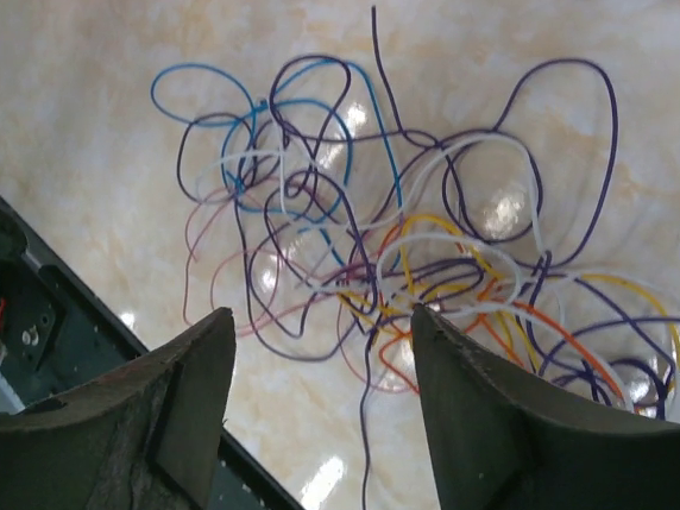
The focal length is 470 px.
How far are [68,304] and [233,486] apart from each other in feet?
0.651

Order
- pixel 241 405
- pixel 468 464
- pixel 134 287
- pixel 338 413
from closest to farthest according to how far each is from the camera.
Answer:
1. pixel 468 464
2. pixel 338 413
3. pixel 241 405
4. pixel 134 287

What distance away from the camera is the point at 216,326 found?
12.5cm

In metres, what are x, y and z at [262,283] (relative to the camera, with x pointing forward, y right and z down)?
(0.290, -0.048, 0.018)

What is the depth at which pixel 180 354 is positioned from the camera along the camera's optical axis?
3.98 inches

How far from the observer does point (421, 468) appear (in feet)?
0.825

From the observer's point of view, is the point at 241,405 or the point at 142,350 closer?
the point at 241,405

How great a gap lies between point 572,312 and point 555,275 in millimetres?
18

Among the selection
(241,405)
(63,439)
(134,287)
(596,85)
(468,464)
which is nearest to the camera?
(63,439)

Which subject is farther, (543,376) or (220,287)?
(220,287)

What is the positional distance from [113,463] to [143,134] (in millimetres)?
307

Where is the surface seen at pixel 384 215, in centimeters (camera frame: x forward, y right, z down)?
(25.2, 2.4, -2.1)

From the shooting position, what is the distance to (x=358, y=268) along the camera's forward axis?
261mm

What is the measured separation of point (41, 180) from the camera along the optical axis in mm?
384

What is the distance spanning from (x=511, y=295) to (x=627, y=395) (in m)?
0.065

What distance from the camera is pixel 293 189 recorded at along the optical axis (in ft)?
0.908

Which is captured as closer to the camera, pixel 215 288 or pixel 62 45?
pixel 215 288

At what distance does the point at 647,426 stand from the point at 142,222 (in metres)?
0.331

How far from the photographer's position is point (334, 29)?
0.259 meters

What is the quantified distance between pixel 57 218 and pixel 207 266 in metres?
0.163

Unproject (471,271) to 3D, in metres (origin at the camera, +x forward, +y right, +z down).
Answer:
(0.234, 0.066, 0.008)

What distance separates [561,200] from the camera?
0.214 m

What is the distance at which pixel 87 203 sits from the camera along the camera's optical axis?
1.179ft
